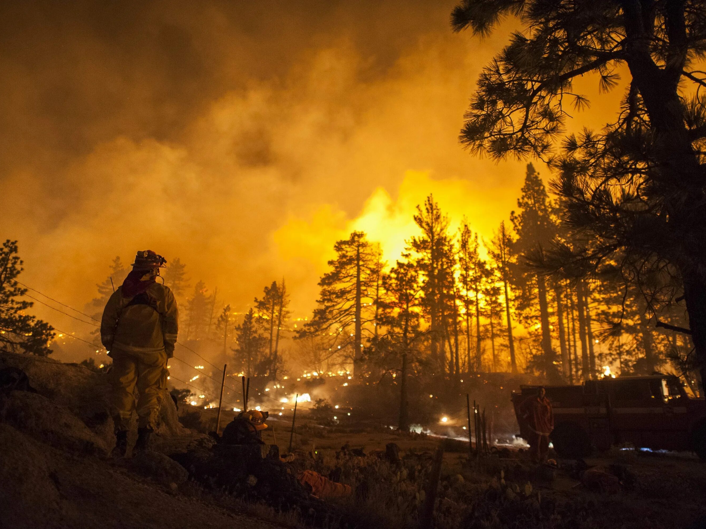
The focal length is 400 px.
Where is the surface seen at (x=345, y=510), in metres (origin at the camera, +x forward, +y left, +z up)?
(5.02, 0.09, -3.11)

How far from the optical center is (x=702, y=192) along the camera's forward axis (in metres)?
3.76

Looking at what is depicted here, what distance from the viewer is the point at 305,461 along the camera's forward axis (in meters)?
7.51

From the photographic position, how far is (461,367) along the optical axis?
3332 cm

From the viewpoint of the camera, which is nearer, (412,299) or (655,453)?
(655,453)

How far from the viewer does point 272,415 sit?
2364 cm

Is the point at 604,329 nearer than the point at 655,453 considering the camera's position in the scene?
Yes

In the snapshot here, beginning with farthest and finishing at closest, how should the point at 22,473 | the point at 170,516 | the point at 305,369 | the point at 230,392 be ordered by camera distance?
1. the point at 305,369
2. the point at 230,392
3. the point at 170,516
4. the point at 22,473

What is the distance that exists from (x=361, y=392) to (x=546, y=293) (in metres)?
16.7

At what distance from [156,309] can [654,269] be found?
663cm

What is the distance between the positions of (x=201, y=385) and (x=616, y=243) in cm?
5101

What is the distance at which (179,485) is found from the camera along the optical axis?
437 centimetres

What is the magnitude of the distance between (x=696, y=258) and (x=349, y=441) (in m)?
12.1

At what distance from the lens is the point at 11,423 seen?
13.1 feet

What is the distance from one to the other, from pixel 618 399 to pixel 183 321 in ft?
262

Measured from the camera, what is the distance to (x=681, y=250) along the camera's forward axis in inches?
153

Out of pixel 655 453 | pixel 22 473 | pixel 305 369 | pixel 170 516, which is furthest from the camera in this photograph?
pixel 305 369

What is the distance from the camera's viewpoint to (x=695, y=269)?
4162 mm

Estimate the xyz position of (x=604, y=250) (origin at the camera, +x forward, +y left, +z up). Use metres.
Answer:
(4.89, -3.10, 0.16)

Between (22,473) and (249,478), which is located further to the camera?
(249,478)

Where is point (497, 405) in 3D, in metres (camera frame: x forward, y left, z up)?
(26.17, -9.53, -9.32)

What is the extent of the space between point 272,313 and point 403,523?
46.6 m

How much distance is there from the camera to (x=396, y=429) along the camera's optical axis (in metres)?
21.8
